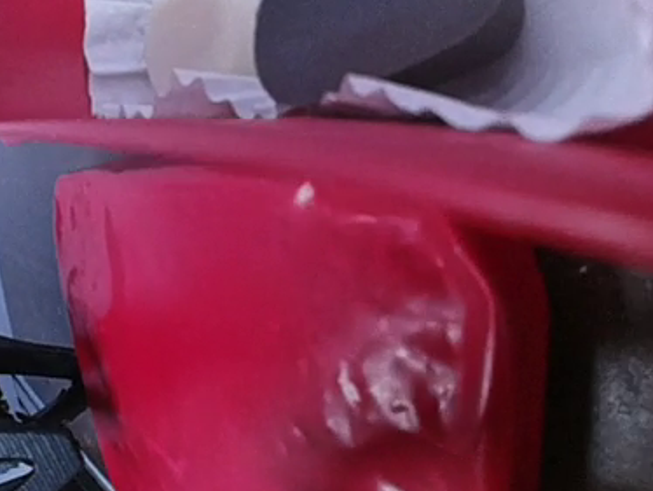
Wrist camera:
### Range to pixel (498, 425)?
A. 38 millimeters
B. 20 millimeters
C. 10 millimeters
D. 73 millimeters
D

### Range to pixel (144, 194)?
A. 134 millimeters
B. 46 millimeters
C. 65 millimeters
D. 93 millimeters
A

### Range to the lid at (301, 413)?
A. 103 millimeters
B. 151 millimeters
A

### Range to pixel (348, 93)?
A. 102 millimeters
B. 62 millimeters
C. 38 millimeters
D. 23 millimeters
B

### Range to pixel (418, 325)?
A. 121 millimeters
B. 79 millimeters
B

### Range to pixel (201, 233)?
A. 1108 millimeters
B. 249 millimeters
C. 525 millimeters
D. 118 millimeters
D

